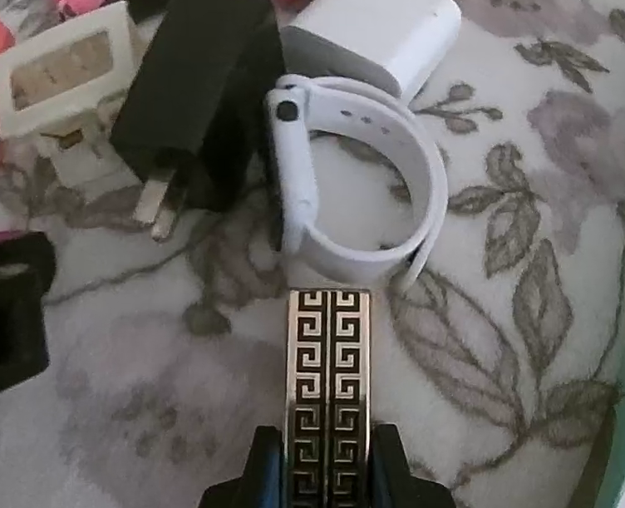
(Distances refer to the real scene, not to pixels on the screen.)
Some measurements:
Estimate the distance that separates the point at (228, 305) and the point at (567, 59). Round it.
Answer:
About 15 cm
depth of the point at (228, 305)
Round it.
Answer:
About 14 cm
Which has more distance from the camera: the point at (167, 189) or the point at (238, 503)?
Answer:
The point at (167, 189)
Which is farther away in this picture, the point at (300, 219) or the point at (113, 80)?
Answer:
The point at (113, 80)
What's the camera's distance to the point at (567, 59)? Round it.
Answer:
About 17 cm
Give the depth of the point at (284, 228) relative to the camera. Round it.
Answer:
About 12 cm
If I drew a straight line from the point at (113, 80) to the point at (300, 219), how long would it be? Round it.
Answer:
About 8 cm
What's the distance between the point at (238, 503) and the point at (284, 228)? Round it.
Answer:
About 6 cm
